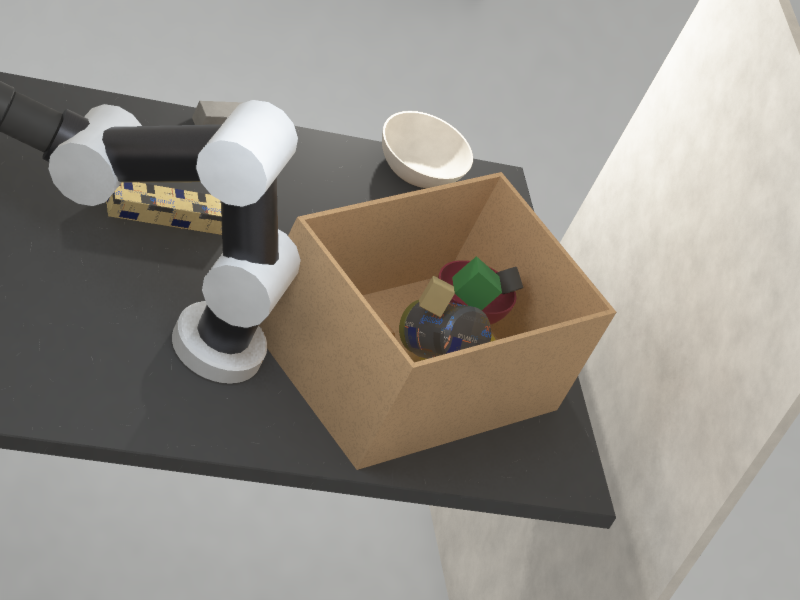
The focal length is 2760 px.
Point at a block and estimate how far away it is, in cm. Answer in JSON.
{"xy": [436, 296], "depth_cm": 398.5}
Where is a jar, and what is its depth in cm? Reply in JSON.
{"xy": [443, 330], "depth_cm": 399.1}
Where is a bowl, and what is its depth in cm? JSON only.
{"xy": [425, 149], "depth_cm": 451.4}
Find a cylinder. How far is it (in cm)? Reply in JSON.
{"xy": [510, 280], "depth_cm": 412.0}
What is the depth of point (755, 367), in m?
4.057
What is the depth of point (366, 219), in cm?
404.8
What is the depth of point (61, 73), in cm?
559.8
